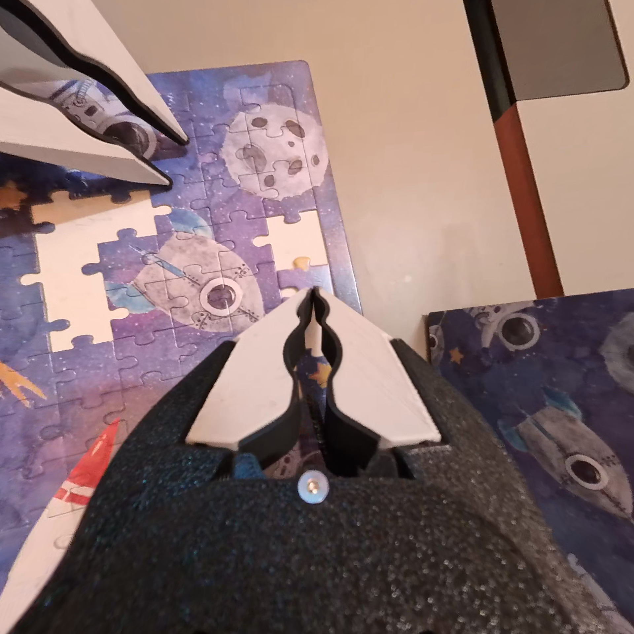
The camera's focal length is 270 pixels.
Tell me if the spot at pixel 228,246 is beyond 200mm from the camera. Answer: No.
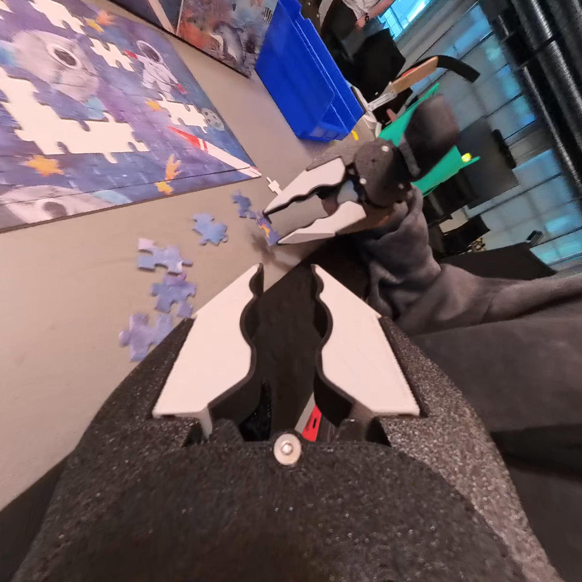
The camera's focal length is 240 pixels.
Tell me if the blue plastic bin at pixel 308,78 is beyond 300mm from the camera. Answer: Yes.
